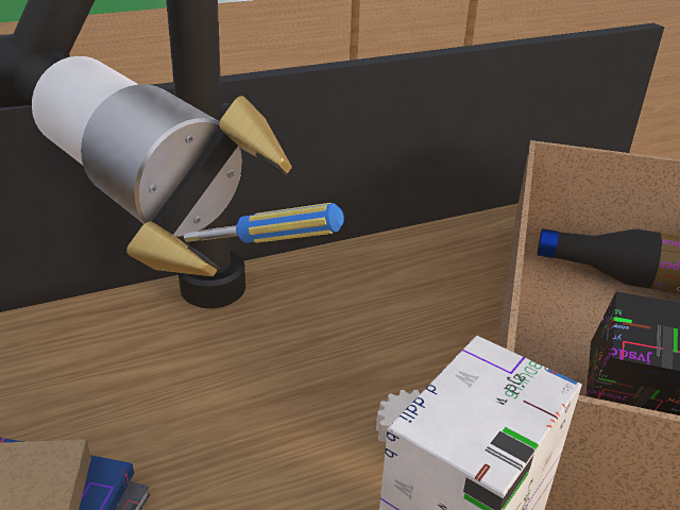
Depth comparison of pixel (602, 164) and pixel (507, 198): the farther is pixel (507, 198).
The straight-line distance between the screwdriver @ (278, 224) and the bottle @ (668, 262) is 0.52 m.
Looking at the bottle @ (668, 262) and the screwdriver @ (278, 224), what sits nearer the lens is the screwdriver.
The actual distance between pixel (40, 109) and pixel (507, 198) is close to 0.71 m.
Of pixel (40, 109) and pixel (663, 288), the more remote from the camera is pixel (663, 288).
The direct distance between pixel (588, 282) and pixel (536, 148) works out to 0.16 m.
